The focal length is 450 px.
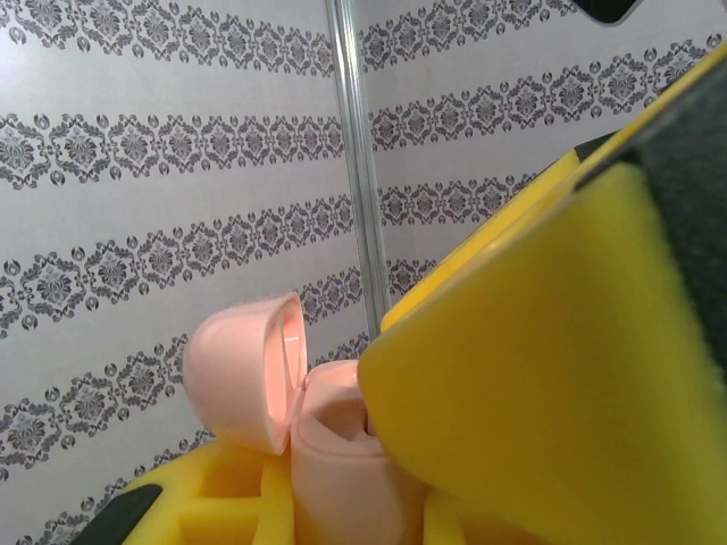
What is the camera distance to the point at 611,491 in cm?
3.4

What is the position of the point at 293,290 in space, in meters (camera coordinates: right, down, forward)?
(-0.100, 0.022, 0.720)

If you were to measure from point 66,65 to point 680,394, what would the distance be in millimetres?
579

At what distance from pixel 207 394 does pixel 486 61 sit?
0.704 metres

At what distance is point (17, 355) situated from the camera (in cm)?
43.0

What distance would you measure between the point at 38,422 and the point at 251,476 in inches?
19.53

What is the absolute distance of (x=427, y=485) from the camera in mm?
61

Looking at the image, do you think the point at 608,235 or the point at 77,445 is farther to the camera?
the point at 77,445

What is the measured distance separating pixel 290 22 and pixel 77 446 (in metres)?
0.650

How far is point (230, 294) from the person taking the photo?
24.62 inches

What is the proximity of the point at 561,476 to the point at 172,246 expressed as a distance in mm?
575

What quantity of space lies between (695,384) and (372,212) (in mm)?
807

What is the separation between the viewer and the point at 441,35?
67.6 centimetres

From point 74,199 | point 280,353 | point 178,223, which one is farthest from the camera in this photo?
point 178,223

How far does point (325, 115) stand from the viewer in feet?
2.508

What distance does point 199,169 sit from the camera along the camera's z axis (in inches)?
22.82

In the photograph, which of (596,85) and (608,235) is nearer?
(608,235)

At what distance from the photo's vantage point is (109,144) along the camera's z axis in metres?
0.491

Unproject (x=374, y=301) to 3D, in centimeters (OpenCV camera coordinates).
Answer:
(3.6, 4.9, 86.8)

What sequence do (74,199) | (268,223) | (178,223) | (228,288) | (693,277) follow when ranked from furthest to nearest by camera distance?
1. (268,223)
2. (228,288)
3. (178,223)
4. (74,199)
5. (693,277)

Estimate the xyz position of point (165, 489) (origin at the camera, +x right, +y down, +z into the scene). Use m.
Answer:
(-0.026, 0.030, 0.062)

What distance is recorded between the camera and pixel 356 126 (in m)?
0.789

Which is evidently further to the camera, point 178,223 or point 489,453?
point 178,223
